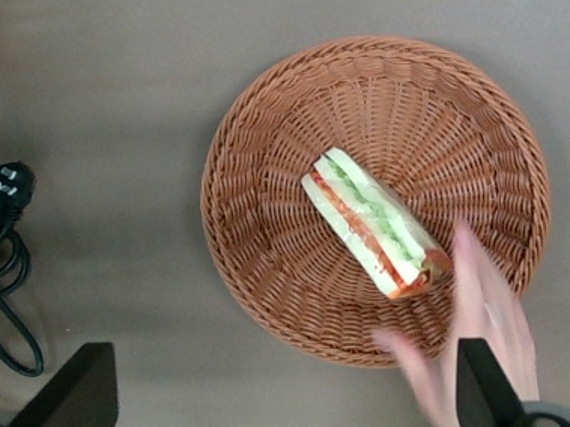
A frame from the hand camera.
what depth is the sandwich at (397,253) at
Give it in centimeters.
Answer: 43.0
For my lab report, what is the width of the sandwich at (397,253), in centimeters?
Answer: 5.6
